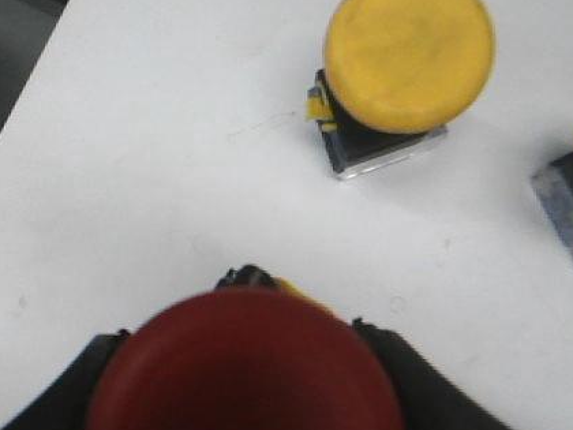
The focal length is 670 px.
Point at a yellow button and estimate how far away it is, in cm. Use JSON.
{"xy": [411, 36], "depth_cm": 15.4}
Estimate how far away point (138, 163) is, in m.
0.23
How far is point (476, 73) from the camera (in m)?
0.15
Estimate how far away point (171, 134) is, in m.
0.23
